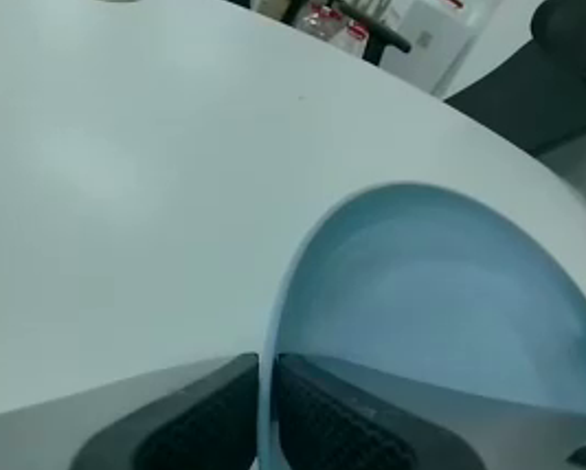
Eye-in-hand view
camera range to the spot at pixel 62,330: 100 millimetres.
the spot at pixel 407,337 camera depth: 155 millimetres.
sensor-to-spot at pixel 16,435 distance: 84 millimetres.
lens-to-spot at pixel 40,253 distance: 110 millimetres.
